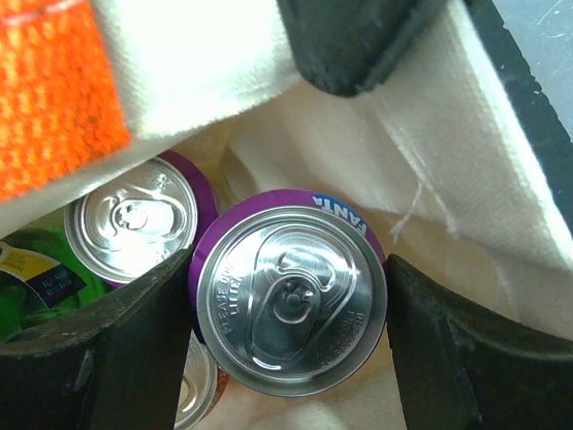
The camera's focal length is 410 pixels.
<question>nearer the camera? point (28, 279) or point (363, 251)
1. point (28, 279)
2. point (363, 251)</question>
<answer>2</answer>
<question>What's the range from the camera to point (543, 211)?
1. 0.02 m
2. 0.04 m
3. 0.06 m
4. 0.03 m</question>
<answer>3</answer>
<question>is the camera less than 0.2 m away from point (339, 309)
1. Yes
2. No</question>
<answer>1</answer>
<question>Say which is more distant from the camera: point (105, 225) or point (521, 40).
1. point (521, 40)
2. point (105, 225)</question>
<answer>1</answer>
